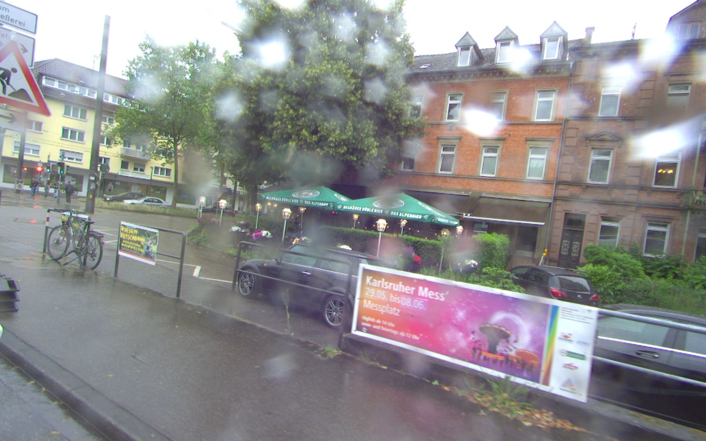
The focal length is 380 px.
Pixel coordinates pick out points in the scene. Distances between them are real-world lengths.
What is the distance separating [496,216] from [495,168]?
4.16 m

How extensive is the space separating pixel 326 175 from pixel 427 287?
642 inches

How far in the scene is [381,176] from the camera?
75.5ft

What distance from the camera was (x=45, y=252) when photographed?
883cm

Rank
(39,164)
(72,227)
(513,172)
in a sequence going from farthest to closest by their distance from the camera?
(39,164), (513,172), (72,227)

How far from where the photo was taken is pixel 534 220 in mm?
20371

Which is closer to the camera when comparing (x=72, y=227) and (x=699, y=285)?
(x=72, y=227)

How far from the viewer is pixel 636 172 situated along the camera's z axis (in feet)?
66.9

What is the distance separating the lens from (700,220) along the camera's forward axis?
1895 centimetres

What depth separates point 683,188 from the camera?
19.2 meters

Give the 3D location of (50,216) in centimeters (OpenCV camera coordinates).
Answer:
(-699, -9, 883)

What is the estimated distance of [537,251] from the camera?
22.7m

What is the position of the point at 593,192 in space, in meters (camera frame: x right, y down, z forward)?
(13.63, -1.54, 21.38)

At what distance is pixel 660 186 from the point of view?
20.1 m

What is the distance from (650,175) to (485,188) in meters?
8.54

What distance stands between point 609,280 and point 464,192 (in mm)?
11322

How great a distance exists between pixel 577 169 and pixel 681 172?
4.73 meters

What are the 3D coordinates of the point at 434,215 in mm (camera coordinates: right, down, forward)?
(2801, -150, 13010)

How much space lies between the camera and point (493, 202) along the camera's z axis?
2359 centimetres

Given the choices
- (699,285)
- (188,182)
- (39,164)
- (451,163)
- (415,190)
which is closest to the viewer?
(699,285)

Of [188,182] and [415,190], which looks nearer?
[415,190]

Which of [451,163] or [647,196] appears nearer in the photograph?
[647,196]

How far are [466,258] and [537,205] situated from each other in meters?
12.8
